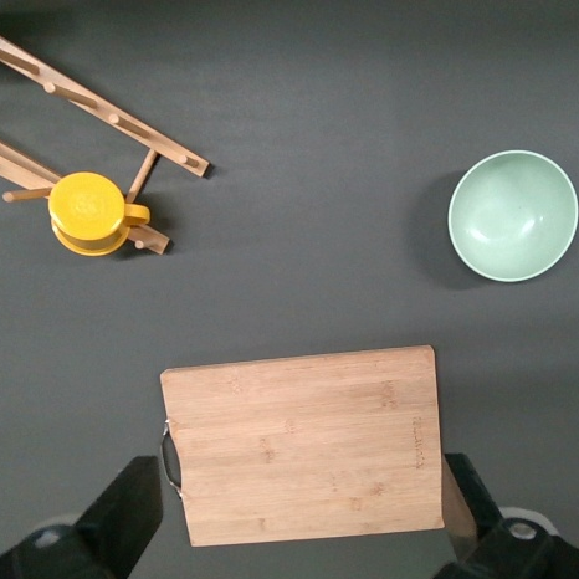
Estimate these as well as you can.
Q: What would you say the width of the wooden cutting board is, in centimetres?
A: 32.4 cm.
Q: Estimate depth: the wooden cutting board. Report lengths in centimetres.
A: 59.3 cm.
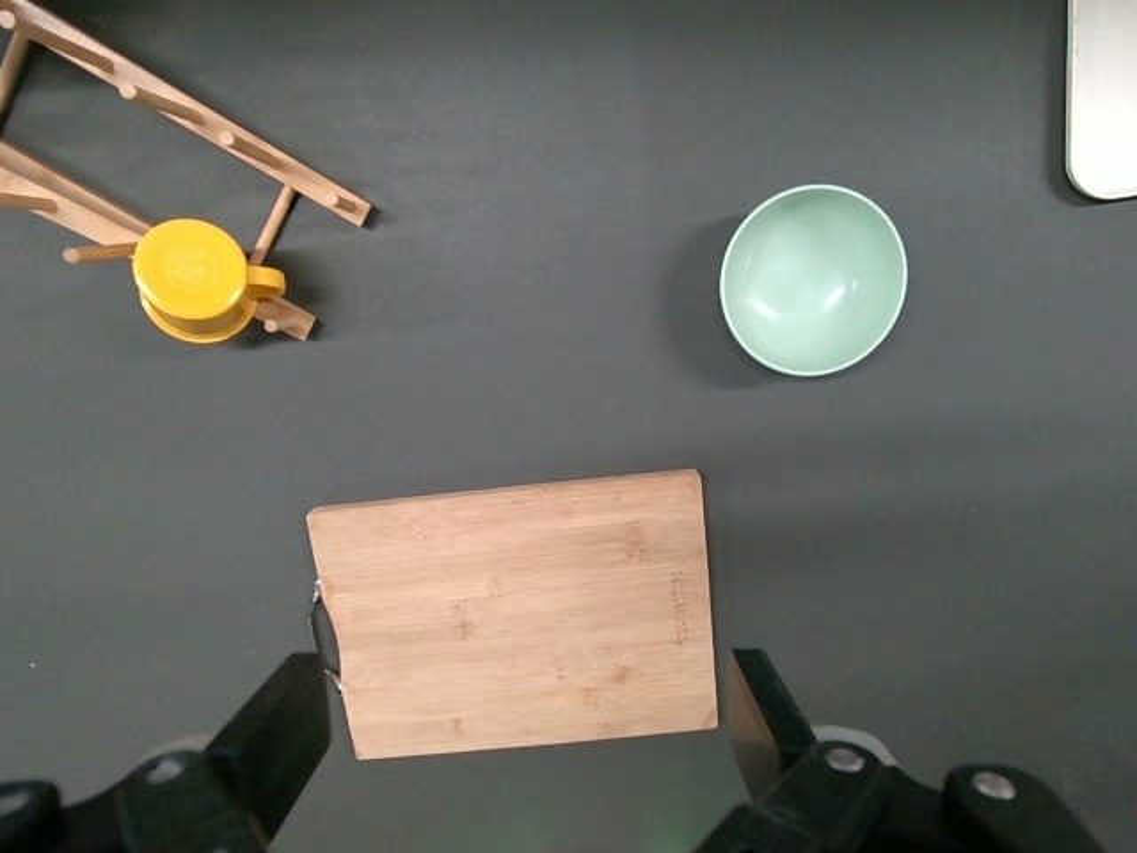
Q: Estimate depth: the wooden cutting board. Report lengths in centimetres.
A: 59.1 cm.
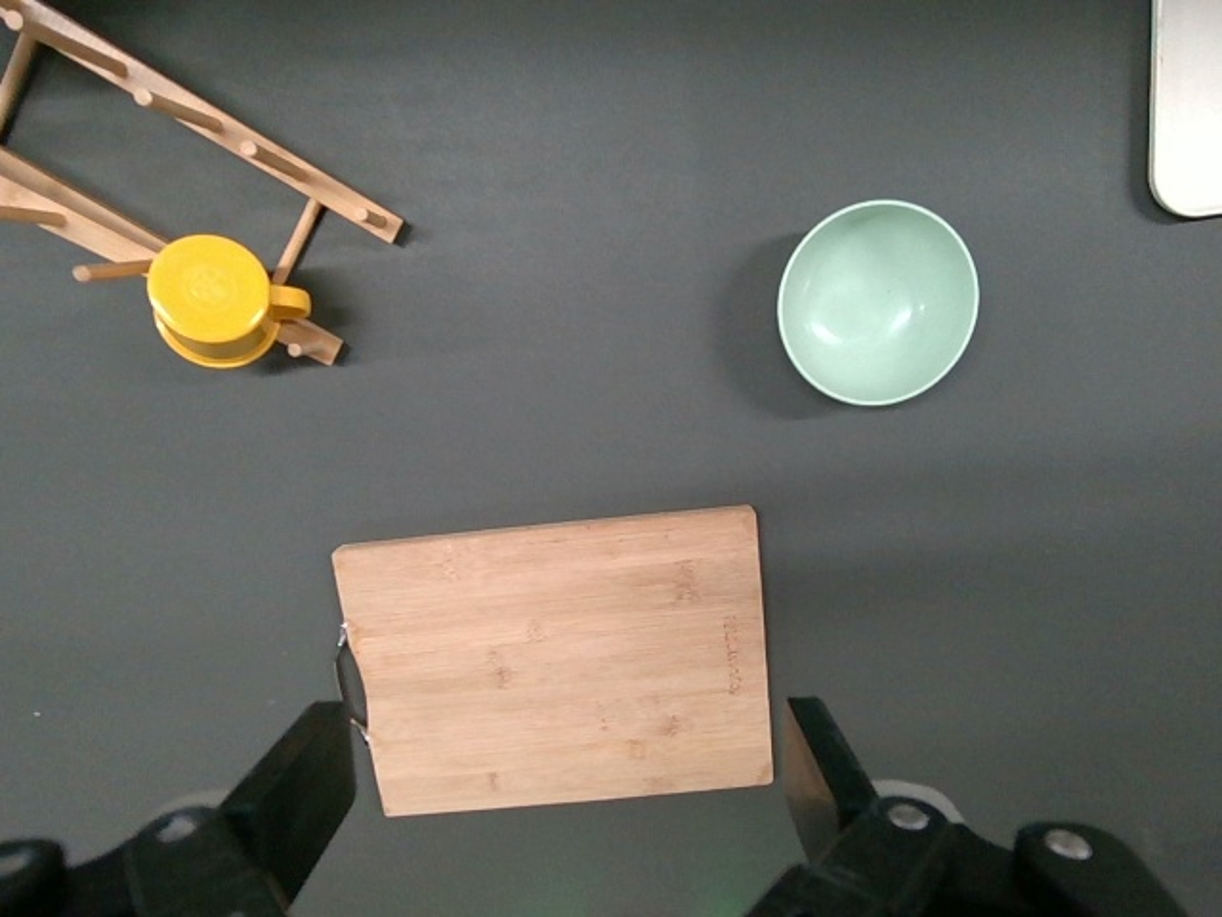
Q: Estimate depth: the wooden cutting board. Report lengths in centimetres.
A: 59.1 cm.
